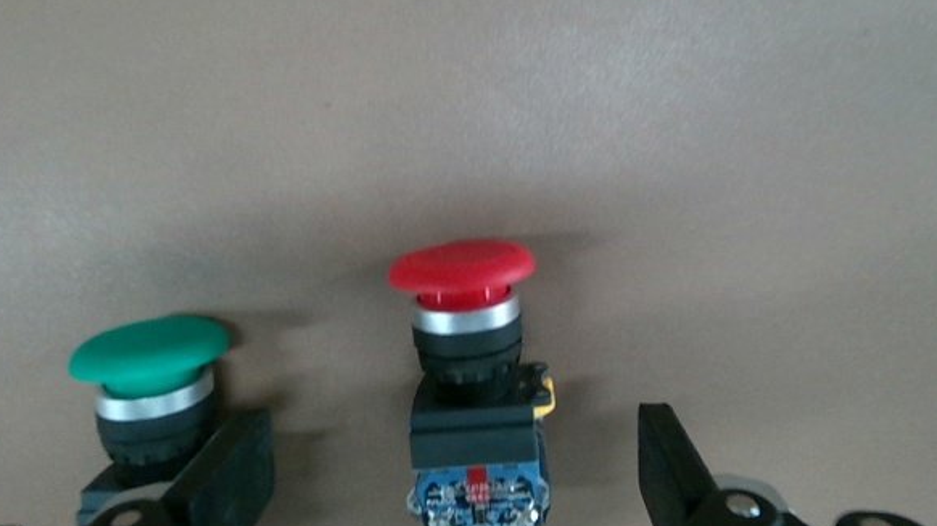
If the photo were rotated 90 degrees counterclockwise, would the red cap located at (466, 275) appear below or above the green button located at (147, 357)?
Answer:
Above.
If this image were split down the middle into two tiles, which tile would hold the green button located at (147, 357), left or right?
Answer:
Left.
